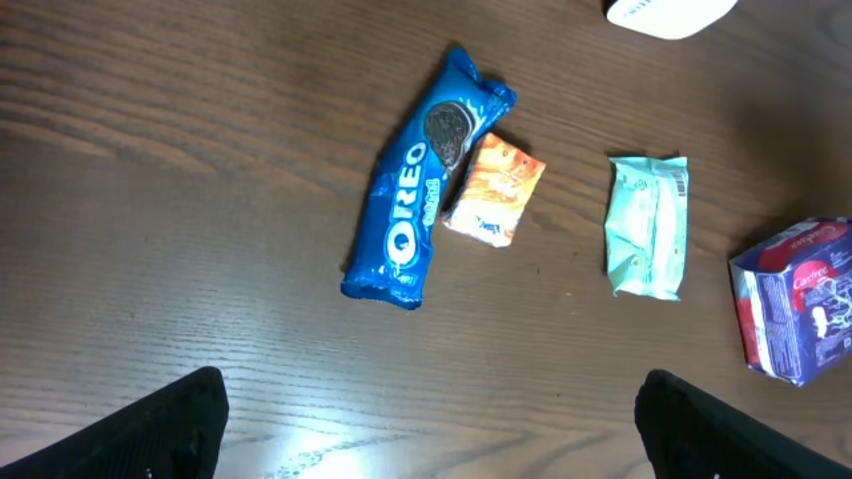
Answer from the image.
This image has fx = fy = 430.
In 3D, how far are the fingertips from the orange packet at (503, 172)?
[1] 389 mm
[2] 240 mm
[2]
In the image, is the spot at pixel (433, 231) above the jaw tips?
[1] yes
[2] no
[1]
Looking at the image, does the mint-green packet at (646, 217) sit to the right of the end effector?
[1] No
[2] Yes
[2]
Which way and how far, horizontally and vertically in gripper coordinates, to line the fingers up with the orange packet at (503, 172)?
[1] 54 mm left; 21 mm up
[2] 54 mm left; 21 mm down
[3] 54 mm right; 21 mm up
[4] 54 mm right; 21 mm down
[4]
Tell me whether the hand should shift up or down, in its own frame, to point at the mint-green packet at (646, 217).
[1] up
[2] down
[2]
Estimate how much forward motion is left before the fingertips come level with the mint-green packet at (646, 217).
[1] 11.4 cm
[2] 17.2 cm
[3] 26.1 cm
[3]
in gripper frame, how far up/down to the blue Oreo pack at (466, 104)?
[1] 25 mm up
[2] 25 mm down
[1]
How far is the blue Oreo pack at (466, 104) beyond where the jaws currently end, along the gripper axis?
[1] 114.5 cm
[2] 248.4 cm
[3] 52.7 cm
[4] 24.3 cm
[4]
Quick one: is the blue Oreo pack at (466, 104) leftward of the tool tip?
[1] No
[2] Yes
[1]
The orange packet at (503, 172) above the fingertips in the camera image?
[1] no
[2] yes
[2]
